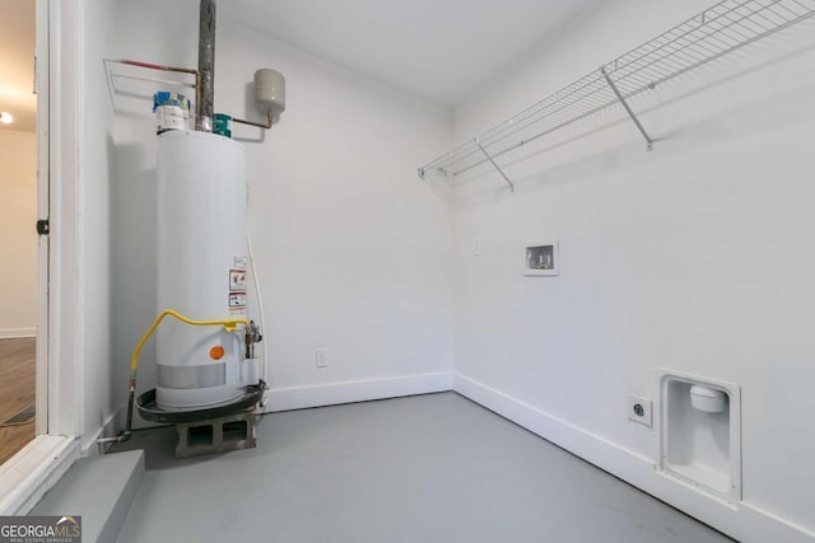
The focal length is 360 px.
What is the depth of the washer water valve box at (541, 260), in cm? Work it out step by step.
Endpoints: (541, 243), (541, 276)
Real size ≈ 18.8 cm
Apparent size = 276 - 243 = 33 px
Distance = focal length * real size / apparent size = 360 * 18.8 / 33 = 205.1 cm
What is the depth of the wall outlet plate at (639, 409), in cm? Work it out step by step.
Endpoints: (627, 395), (651, 427)
Real size ≈ 16.4 cm
Apparent size = sqrt((651 - 627)^2 + (427 - 395)^2) = 40 px
Distance = focal length * real size / apparent size = 360 * 16.4 / 40 = 147.6 cm
